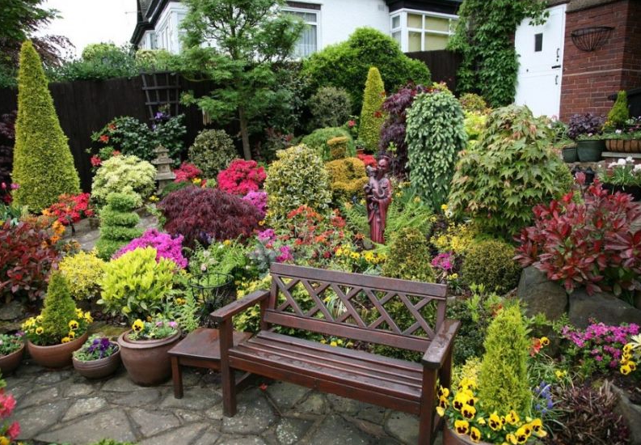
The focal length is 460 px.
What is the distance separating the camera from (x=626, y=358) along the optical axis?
2958mm

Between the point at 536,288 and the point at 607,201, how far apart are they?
2.81ft

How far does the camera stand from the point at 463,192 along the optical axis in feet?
16.5

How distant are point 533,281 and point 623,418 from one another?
1200 millimetres

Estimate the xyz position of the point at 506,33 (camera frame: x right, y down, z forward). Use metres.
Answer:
(5.13, -5.21, 12.74)

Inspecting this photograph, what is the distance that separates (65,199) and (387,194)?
5.65 meters

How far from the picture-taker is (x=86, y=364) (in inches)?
148

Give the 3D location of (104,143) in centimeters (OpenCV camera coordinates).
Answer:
(-467, -170, 996)

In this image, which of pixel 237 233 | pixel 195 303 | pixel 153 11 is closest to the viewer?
pixel 195 303

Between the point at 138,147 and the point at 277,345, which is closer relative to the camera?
the point at 277,345

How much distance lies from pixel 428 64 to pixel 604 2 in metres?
4.95

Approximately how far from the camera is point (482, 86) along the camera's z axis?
13594mm

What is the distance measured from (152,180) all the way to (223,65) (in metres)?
2.64

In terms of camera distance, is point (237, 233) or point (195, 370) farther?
point (237, 233)

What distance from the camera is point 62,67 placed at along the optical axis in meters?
10.0

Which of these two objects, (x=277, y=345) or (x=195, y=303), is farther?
(x=195, y=303)

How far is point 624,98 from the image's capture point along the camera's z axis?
26.4ft

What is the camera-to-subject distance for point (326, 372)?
9.65ft

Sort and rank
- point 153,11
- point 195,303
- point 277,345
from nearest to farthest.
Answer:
point 277,345, point 195,303, point 153,11

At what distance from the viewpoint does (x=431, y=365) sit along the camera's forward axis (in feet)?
8.16

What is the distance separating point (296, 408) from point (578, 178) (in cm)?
386

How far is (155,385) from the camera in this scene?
3763 mm

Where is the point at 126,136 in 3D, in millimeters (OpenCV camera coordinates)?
(-4138, -1836, 9826)
